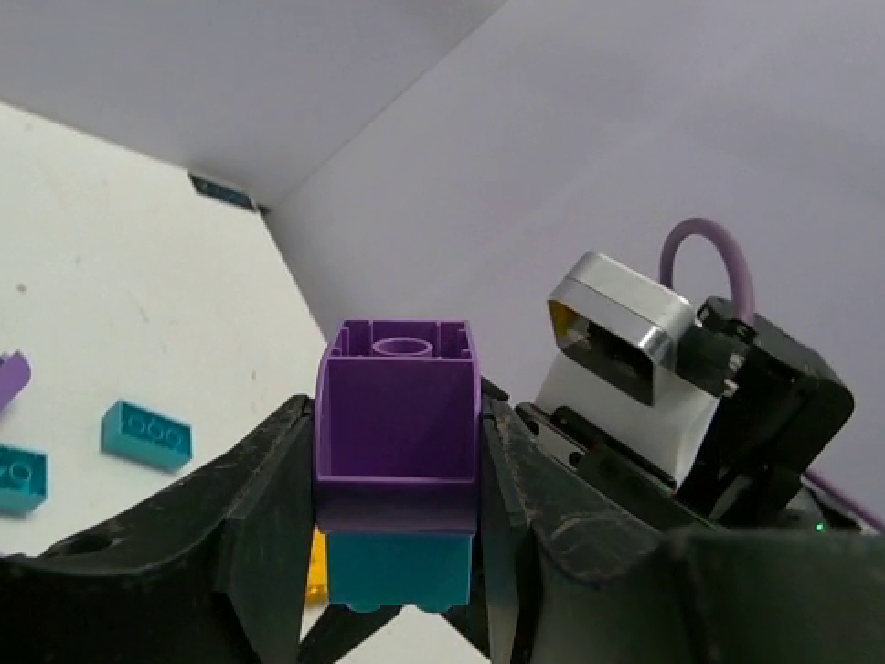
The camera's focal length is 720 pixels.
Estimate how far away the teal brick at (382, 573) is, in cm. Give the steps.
Actual size ≈ 3.1 cm
Opposite edges: (328, 573), (470, 573)
Size in pixels = 470 - 328 = 142 px
Distance = focal length × actual size / size in pixels = 720 × 3.1 / 142 = 15.7 cm
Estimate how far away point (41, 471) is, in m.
0.444
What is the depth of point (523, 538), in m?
0.079
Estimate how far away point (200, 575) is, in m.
0.070
